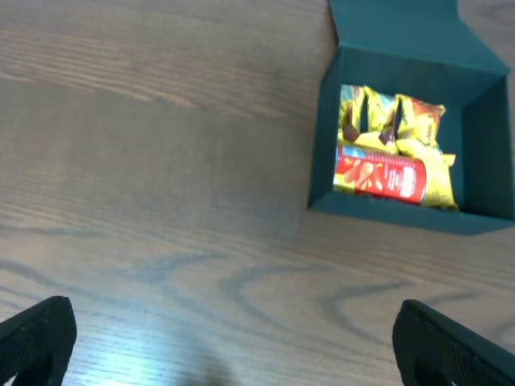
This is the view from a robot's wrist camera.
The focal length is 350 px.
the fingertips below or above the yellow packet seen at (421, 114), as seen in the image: below
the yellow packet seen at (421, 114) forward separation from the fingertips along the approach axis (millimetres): 358
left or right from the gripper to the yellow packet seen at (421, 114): right
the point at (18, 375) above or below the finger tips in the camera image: below
